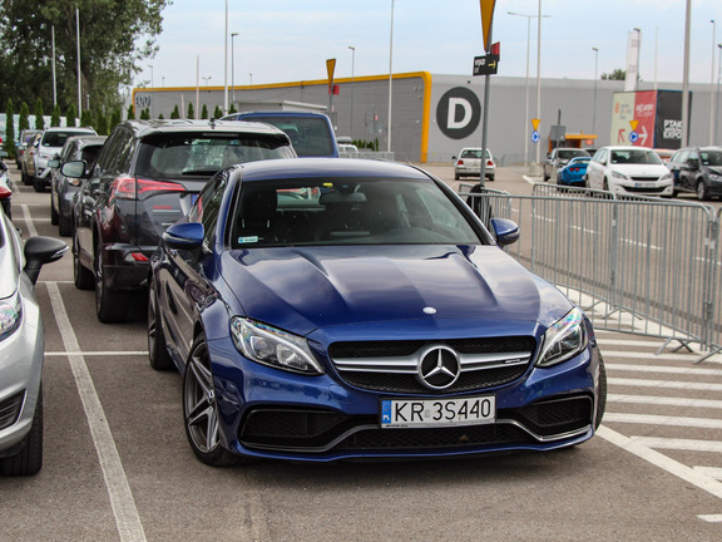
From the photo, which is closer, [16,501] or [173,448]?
[16,501]

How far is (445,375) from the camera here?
462 centimetres

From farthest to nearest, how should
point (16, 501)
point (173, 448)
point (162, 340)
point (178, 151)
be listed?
point (178, 151) → point (162, 340) → point (173, 448) → point (16, 501)

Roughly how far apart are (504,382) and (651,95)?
50635mm

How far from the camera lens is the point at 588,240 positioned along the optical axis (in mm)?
10208

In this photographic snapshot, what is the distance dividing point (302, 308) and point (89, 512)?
4.17 ft

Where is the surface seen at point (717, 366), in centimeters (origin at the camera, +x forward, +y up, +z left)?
(814, -74, -275)

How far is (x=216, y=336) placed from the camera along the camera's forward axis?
4.94m

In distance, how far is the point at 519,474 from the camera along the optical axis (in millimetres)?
5039

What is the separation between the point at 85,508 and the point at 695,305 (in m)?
5.68

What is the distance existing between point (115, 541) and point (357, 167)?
3115 millimetres

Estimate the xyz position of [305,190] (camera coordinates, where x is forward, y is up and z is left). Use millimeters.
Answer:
(6209, 475, 328)

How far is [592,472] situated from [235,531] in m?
1.87

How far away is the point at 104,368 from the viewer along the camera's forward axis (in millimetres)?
7524

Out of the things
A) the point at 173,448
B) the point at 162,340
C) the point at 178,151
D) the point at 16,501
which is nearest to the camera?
the point at 16,501

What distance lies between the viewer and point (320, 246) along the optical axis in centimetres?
581

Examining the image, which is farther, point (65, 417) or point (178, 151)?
point (178, 151)

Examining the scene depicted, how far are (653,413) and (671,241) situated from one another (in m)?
2.58

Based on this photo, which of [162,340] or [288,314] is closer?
[288,314]

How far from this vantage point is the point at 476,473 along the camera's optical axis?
5.03 m

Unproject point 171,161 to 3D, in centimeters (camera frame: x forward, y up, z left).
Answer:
(877, 91, 158)

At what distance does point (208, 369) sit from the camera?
197 inches

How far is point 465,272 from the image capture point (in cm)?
535
